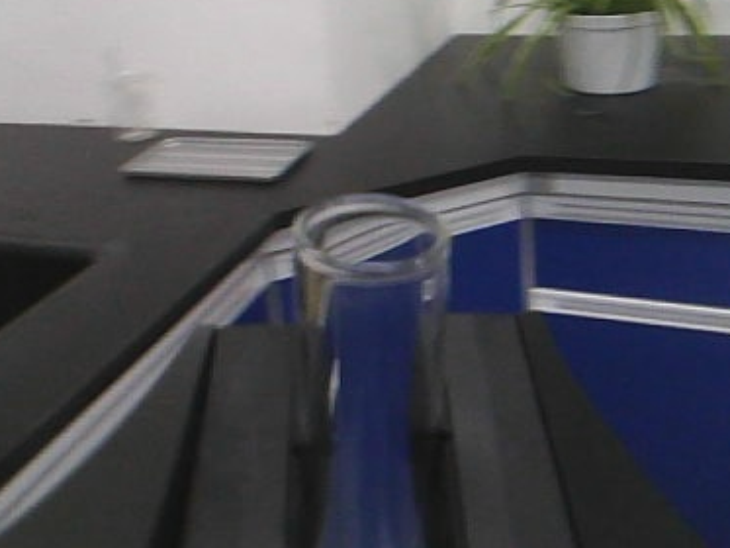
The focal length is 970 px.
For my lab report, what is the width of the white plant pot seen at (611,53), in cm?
15cm

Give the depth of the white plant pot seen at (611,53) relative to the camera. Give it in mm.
1468mm

